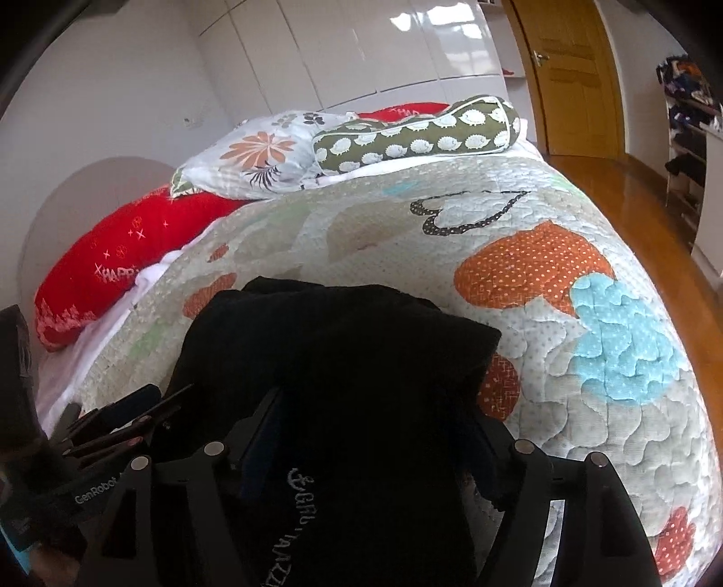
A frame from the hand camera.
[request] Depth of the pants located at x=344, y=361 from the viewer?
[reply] approx. 12.1 cm
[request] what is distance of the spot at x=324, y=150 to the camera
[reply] approx. 48.4 cm
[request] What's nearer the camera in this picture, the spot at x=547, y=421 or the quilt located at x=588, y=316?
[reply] the spot at x=547, y=421
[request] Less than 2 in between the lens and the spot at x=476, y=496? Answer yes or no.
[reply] no
